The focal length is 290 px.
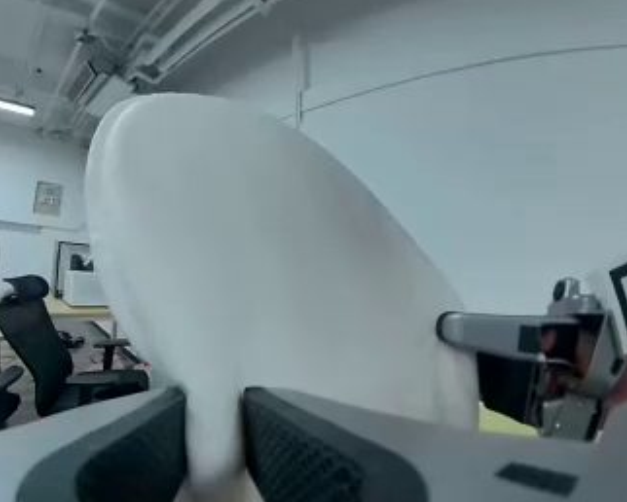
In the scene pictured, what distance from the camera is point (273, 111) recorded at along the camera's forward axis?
1925mm

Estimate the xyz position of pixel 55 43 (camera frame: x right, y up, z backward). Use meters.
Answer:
(-2.755, 2.487, -2.048)

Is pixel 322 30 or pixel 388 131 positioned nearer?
pixel 388 131

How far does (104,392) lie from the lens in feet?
3.938

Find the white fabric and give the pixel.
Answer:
[215,421]

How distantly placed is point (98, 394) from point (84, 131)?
4831 millimetres

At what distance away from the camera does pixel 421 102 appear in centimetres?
139.9

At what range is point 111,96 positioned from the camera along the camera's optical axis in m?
2.456

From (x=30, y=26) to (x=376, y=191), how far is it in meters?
3.821

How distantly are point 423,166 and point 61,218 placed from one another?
5.552m

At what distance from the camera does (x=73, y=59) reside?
185.6cm

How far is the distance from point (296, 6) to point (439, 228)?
1.890 meters

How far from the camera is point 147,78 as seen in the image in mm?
2179

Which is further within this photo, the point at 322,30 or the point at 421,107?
the point at 322,30

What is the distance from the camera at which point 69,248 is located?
6.273 feet

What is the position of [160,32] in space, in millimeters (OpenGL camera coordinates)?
(-1301, 2135, -2130)

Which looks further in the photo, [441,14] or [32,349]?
[441,14]

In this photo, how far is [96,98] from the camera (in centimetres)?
244.9
